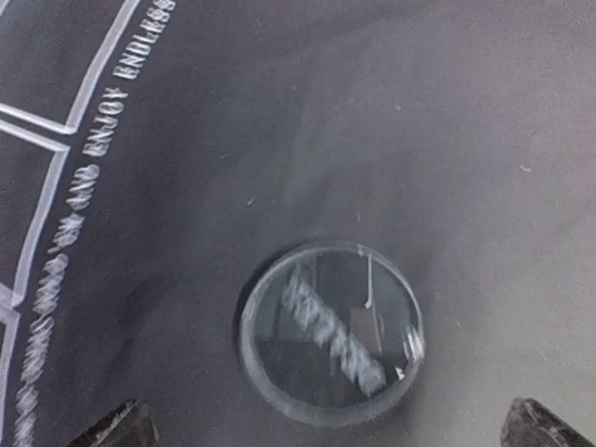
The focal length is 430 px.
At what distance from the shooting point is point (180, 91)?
0.154m

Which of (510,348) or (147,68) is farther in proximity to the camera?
(147,68)

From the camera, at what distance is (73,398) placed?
0.150 metres

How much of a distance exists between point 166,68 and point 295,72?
5.2cm

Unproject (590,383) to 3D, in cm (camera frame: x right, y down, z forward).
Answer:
(11.0, 6.2, 12.9)

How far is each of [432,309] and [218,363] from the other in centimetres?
7.6

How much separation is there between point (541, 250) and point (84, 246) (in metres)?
0.171

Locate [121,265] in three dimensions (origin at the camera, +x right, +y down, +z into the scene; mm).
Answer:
(-67, 16, 151)

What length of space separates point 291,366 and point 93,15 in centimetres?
17.0

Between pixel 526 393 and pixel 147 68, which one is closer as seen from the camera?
pixel 526 393

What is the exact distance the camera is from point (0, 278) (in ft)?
0.517

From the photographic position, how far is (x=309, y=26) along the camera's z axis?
0.496 ft

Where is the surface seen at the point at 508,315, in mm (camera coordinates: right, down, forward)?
(73, 33, 135)

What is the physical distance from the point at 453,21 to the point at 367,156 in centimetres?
6.6

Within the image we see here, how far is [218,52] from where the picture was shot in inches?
6.07

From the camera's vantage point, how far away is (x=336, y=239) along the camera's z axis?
14.4cm

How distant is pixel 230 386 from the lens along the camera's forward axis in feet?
0.471

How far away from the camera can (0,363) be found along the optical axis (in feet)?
0.508

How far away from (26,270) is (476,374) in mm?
181

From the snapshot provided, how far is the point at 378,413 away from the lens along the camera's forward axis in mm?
137
